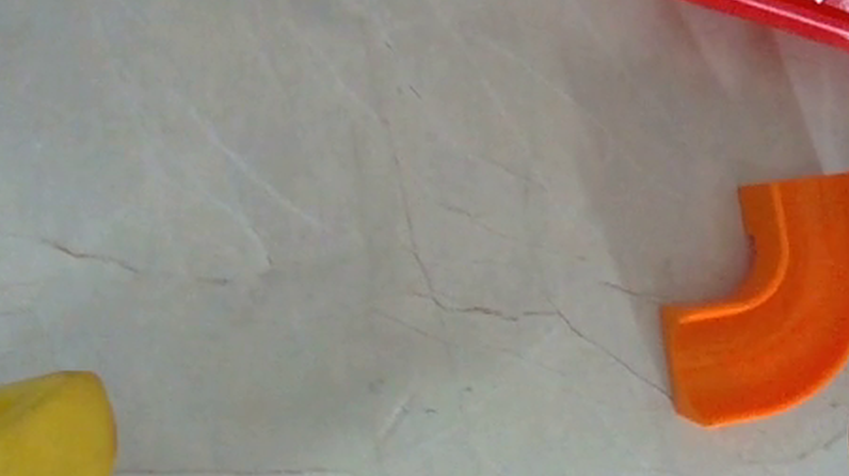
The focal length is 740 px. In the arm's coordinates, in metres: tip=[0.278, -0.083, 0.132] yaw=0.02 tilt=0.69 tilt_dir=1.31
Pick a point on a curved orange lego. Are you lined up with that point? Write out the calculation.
Curved orange lego: pixel (752, 354)
Going straight down, the gripper lands at: (386, 343)
Offset right in the picture ≈ 0.102 m
Offset up in the picture ≈ -0.005 m
Picture right, in the arm's axes = (cos(yaw), sin(yaw)) = (cos(0.02), sin(0.02)) = (1.000, 0.020)
Picture up, in the arm's axes = (-sin(yaw), cos(yaw)) = (-0.020, 1.000)
Move = offset right × picture right + offset up × picture up = 0.102 × (1.000, 0.020) + (-0.005) × (-0.020, 1.000) = (0.102, -0.003) m
Goal = tip + move = (0.278, -0.083) + (0.102, -0.003) = (0.380, -0.086) m
Length of the move = √(0.102² + (-0.003)²) = 0.102 m
Lined up (within 0.02 m)? 0.102 ≥ 0.02, so no
